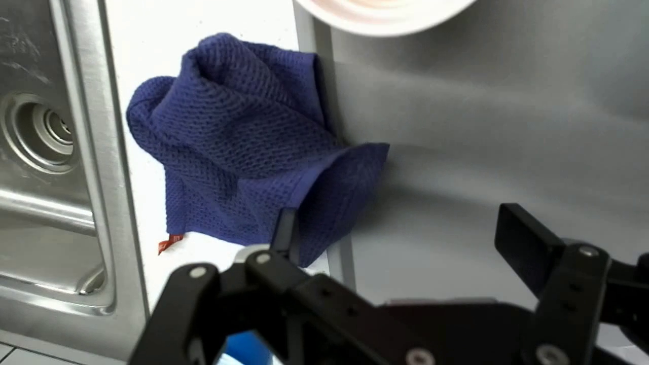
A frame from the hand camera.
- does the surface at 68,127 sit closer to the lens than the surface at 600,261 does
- No
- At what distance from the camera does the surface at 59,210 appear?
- 20.6in
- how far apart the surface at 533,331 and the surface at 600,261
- 1.9in
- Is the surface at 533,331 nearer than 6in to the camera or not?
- Yes
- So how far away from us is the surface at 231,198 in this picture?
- 11.5in
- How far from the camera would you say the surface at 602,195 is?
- 10.7in
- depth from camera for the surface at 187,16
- 10.5in
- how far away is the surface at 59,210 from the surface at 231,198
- 15.1in
